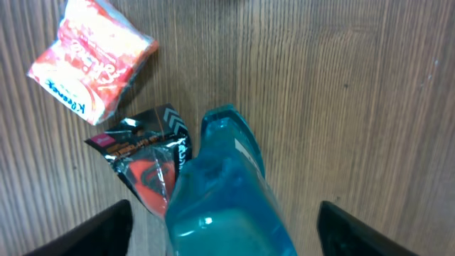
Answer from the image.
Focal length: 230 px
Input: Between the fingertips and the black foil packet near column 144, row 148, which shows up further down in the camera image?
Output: the fingertips
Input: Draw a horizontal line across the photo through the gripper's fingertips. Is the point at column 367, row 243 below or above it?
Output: below
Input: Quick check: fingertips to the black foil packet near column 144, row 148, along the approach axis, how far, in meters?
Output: 0.075 meters
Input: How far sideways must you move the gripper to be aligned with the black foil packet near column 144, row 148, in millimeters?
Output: 59 millimeters left
